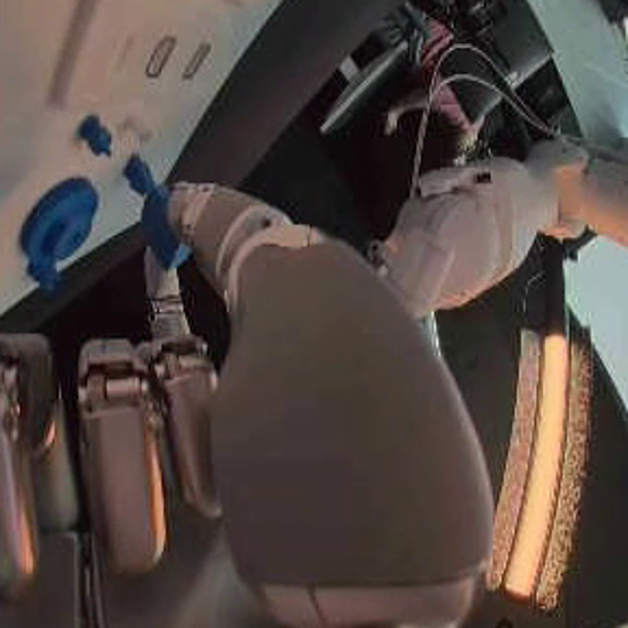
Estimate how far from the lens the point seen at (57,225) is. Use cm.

13.4 cm

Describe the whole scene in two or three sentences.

A robotic hand with jointed, greyish-brown fingers fills the foreground, with its thumb side reaching toward small blue parts on a pale surface at the left. Another pale robotic limb is visible at the upper right, with thin cables looping above it. The background is mostly dark, with a warm glowing strip at the lower right.

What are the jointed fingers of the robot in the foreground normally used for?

Gripping and handling objects

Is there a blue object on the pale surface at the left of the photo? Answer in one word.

Yes

